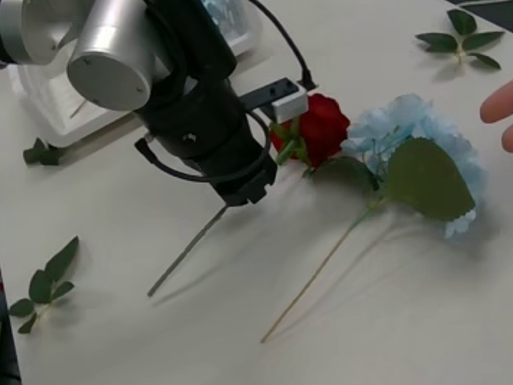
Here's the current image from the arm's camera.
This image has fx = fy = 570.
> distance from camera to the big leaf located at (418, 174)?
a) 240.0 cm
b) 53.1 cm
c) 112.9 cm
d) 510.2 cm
b
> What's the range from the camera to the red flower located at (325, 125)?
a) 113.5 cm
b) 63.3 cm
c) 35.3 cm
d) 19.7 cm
b
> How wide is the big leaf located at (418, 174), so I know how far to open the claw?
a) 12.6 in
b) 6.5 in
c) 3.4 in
c
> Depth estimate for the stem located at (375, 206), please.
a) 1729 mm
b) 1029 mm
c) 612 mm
c
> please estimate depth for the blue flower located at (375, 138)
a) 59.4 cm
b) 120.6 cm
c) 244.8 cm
a
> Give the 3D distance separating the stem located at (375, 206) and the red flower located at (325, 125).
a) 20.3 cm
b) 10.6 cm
b
